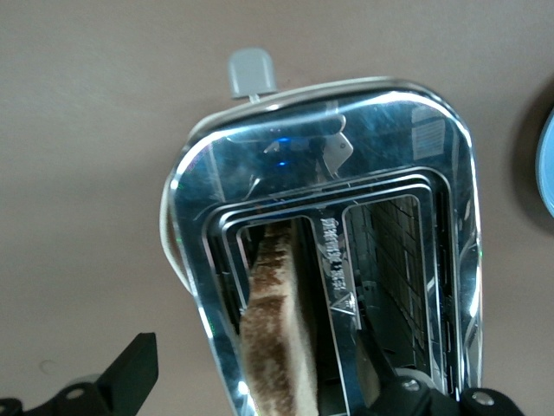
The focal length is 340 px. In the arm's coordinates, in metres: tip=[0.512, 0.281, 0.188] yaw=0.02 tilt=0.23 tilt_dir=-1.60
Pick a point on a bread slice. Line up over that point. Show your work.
Bread slice: at (275, 337)
Spot straight below the gripper: (258, 338)
Gap right in the image ≈ 0.009 m
Gap up in the image ≈ 0.015 m
Image right, in the arm's axes = (cos(yaw), sin(yaw)) = (cos(0.02), sin(0.02)) = (1.000, 0.020)
Image up, in the arm's axes = (-sin(yaw), cos(yaw)) = (-0.020, 1.000)
Move = gap right * image right + gap up * image up = 0.009 * (1.000, 0.020) + 0.015 * (-0.020, 1.000) = (0.009, 0.015) m
Goal = tip + move = (0.512, 0.281) + (0.009, 0.015) = (0.521, 0.296) m
Distance to move = sqrt(0.009^2 + 0.015^2) = 0.017 m
Already lined up (within 0.02 m)? 0.017 < 0.02, so yes
